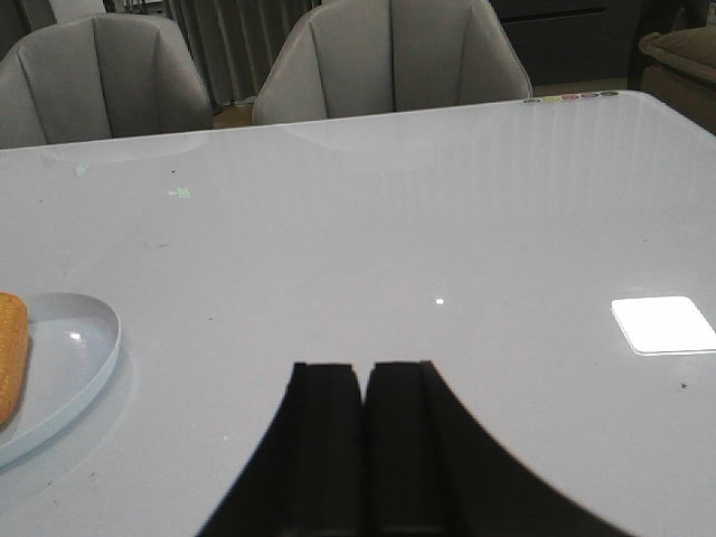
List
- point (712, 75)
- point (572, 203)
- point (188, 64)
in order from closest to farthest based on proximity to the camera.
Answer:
point (572, 203), point (188, 64), point (712, 75)

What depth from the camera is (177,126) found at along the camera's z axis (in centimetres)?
112.1

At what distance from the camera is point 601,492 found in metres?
0.276

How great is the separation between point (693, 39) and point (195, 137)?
4.262ft

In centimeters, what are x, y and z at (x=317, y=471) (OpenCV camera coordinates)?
(-0.5, 3.1, 8.0)

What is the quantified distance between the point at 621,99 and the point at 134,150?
2.406ft

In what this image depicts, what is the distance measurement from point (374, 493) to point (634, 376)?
0.313 m

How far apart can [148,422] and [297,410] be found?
0.960 feet

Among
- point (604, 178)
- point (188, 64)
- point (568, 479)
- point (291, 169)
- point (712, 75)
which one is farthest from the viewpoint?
point (712, 75)

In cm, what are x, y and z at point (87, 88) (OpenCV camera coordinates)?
(-56.4, -35.3, 117.6)

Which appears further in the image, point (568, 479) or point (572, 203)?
point (572, 203)

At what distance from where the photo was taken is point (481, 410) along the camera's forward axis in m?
0.329

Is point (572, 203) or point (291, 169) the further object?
point (291, 169)

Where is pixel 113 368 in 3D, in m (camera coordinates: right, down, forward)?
(-0.169, 0.079, 0.390)

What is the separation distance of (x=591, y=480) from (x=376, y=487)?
24.6cm

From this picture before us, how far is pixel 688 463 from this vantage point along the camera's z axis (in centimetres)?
28.4

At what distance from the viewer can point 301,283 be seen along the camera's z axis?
473 mm

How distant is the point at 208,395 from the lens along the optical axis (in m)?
0.367

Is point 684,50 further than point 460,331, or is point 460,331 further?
point 684,50

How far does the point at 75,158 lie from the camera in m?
0.852

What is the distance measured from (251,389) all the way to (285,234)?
21.9 cm

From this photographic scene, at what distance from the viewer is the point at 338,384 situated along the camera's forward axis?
0.105m

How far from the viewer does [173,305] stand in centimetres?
46.4
